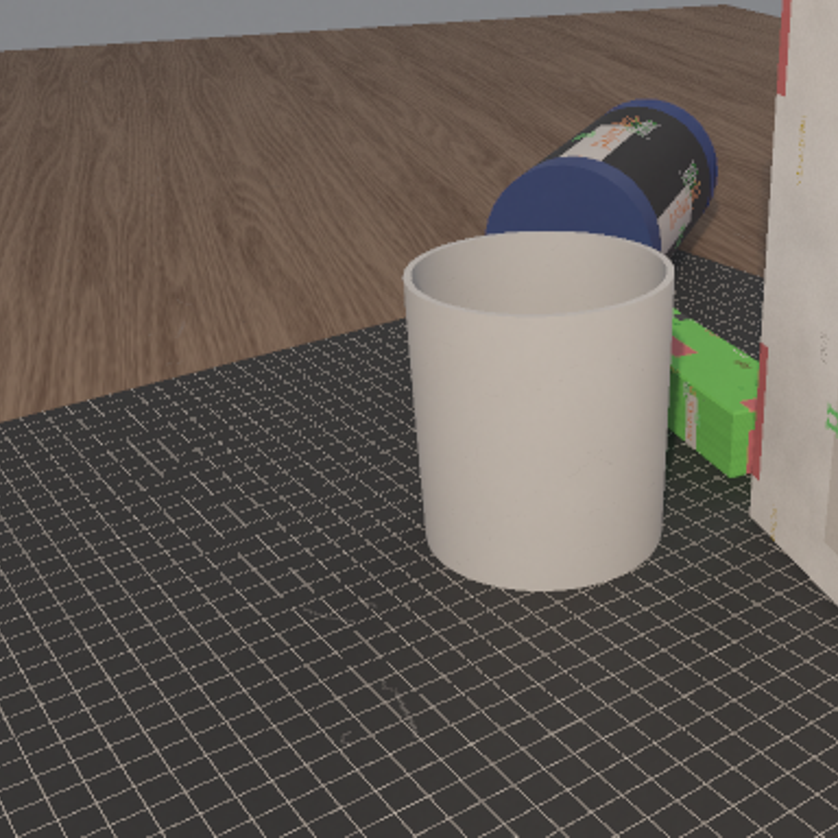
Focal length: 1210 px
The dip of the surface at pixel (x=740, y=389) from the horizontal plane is 0°.
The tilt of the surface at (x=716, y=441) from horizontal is 90°.
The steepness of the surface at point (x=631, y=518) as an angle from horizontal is 89°.
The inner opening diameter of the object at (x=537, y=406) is 7 centimetres.
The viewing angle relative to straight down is 65°.
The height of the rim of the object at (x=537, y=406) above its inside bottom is 7 centimetres.
